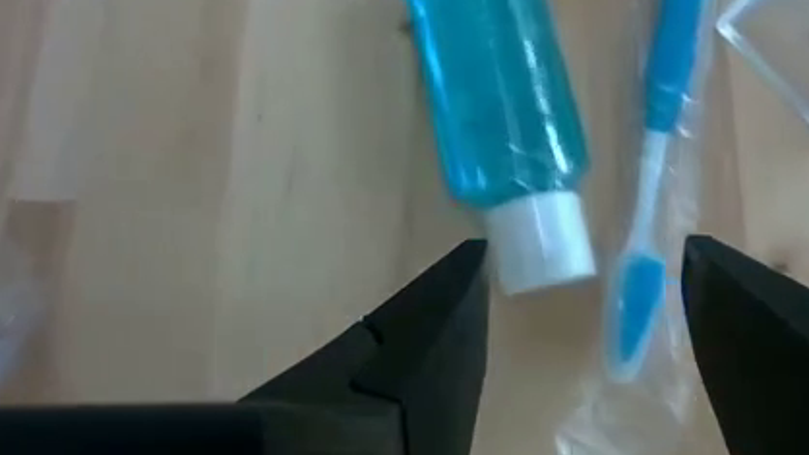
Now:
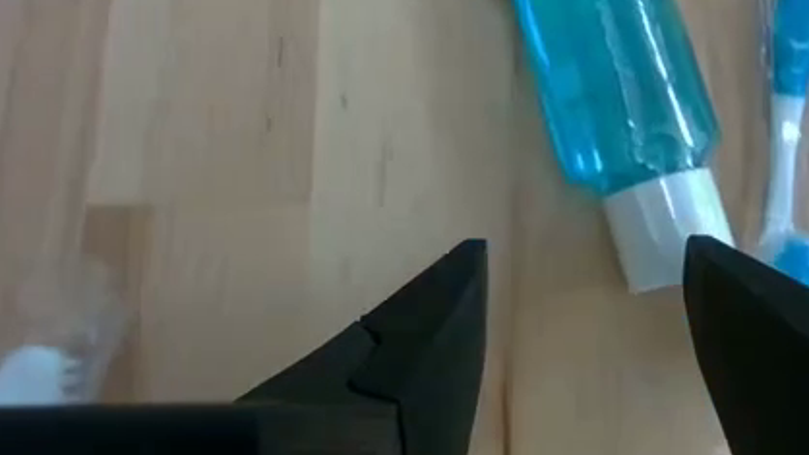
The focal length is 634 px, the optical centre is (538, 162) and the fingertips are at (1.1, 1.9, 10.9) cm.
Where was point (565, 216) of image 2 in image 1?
[450, 225]
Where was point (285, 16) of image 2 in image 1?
[210, 39]
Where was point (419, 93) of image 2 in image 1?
[327, 113]
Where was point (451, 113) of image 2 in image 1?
[356, 131]
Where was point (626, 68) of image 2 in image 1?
[511, 102]
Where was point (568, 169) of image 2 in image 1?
[454, 184]
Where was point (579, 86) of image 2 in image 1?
[469, 114]
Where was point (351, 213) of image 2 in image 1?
[256, 218]
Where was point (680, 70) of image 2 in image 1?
[559, 105]
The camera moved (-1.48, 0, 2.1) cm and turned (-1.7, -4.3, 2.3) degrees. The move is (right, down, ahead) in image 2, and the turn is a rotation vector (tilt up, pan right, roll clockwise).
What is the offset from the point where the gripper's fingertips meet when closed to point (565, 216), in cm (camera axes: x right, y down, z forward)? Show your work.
Match in image 1: (450, 225)
Lens distortion: small
With the camera's turn undone = (450, 225) rotated by (1.7, 4.3, -2.3) degrees = (500, 208)
Disparity in x = 500 - 565 = -65 px
Pixels from centre = 500 - 538 = -38 px
Depth = (focal length · move right - pixels from centre · move ahead) / disparity = (634 · (-1.48) - (-38) · 2.1) / (-65) = (-938.32 - (-79.8)) / (-65) = -858.52 / (-65) = 13.2 cm
Right of the camera = (x - centre x) · depth / focal length = (565 - 538) · 13.2 / 634 = 0.6 cm
Down from the camera = (y - centre y) · depth / focal length = (216 - 162) · 13.2 / 634 = 1.1 cm
Offset = (right, down, depth) - fingertips = (0.6, 1.1, 13.2) - (1.1, 1.9, 10.9) = (-0.5, -0.8, 2.3) cm
Between the fingers? no
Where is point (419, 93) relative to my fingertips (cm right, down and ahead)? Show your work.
Match in image 1: (327, 113)
Lens distortion: small
With the camera's turn undone = (327, 113) rotated by (1.7, 4.3, -2.3) degrees = (376, 103)
Disparity in x = 376 - 419 = -43 px
Pixels from centre = 376 - 538 = -162 px
Depth = (focal length · move right - pixels from centre · move ahead) / disparity = (634 · (-1.48) - (-162) · 2.1) / (-43) = (-938.32 - (-340.2)) / (-43) = -598.12 / (-43) = 13.9 cm
Right of the camera = (x - centre x) · depth / focal length = (419 - 538) · 13.9 / 634 = -2.6 cm
Down from the camera = (y - centre y) · depth / focal length = (93 - 162) · 13.9 / 634 = -1.5 cm
Offset = (right, down, depth) - fingertips = (-2.6, -1.5, 13.9) - (1.1, 1.9, 10.9) = (-3.7, -3.4, 3.0) cm
Between the fingers? no
